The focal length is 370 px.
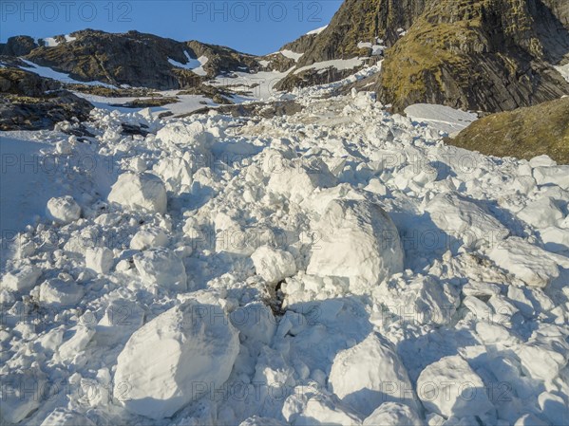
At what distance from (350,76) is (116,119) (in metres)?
41.6

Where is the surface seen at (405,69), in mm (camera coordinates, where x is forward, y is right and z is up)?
(24972, 8080, 9608)

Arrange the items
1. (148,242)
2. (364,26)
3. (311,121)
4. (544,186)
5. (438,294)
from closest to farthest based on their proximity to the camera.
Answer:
(438,294), (148,242), (544,186), (311,121), (364,26)

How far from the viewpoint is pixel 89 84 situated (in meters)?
66.1

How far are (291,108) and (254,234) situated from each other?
841 inches

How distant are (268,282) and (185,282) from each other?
1.31 meters

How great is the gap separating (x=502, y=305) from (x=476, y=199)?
3073 millimetres

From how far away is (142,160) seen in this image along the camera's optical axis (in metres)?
9.42

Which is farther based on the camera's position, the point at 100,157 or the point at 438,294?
the point at 100,157

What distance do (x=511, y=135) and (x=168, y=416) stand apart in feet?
42.1

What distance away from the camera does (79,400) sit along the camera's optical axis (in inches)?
160

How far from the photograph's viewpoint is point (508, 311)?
16.6 feet

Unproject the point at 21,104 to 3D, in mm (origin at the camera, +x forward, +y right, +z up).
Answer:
(11995, -8451, 3480)

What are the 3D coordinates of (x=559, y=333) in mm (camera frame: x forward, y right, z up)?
(4632, 3424, -1499)

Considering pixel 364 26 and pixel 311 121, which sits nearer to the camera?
pixel 311 121

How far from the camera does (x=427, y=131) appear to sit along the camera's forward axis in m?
15.1

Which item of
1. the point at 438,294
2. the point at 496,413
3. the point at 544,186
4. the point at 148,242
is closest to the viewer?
the point at 496,413

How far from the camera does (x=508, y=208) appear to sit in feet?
24.2

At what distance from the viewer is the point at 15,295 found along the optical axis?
17.7ft

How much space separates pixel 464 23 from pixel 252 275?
101 feet

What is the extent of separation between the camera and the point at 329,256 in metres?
5.90

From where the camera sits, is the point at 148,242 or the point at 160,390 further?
the point at 148,242

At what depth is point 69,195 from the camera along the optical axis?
7807 mm
